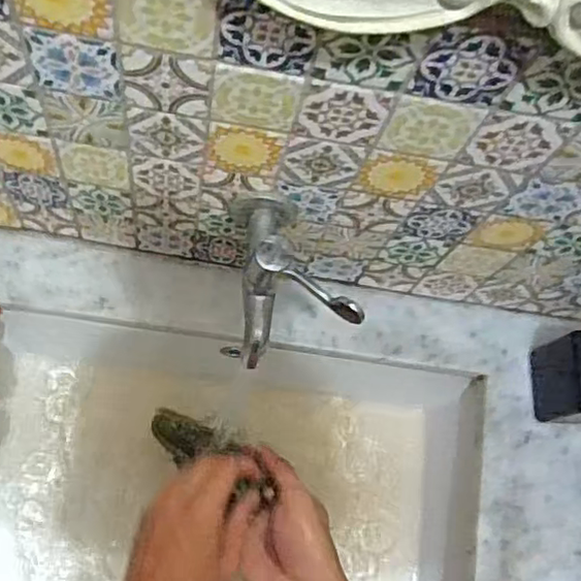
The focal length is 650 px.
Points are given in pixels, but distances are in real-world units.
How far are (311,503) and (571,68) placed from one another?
12.13 inches

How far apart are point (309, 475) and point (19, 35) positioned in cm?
48.1

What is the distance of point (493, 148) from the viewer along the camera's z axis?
40.1 cm

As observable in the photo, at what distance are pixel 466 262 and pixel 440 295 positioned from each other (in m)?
0.065

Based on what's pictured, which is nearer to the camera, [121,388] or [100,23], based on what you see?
[100,23]

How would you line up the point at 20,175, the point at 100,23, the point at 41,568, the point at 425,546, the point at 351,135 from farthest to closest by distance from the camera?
the point at 425,546 → the point at 41,568 → the point at 20,175 → the point at 351,135 → the point at 100,23

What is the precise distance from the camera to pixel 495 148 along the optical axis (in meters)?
0.400

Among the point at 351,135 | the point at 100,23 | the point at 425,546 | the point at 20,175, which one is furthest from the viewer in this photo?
the point at 425,546

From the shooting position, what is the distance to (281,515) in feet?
1.526

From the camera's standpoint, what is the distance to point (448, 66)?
34.3cm

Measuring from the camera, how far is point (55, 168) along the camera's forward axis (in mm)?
465

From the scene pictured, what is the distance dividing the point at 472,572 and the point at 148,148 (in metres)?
0.428

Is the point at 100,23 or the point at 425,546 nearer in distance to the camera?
the point at 100,23

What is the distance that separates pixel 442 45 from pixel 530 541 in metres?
0.414

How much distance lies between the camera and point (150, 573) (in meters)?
0.417

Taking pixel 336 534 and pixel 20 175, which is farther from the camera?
pixel 336 534

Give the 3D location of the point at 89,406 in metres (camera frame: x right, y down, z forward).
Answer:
(-0.208, 0.120, 0.638)

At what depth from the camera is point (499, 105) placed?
1.208 ft

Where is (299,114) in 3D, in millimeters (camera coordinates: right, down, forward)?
(3, -93, 385)

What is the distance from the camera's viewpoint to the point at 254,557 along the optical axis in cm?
47.0

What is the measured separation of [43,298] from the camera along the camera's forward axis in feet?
1.800

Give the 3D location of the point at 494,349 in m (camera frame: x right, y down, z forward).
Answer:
(0.182, 0.058, 0.606)

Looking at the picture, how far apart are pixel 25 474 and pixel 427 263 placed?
43.4 cm
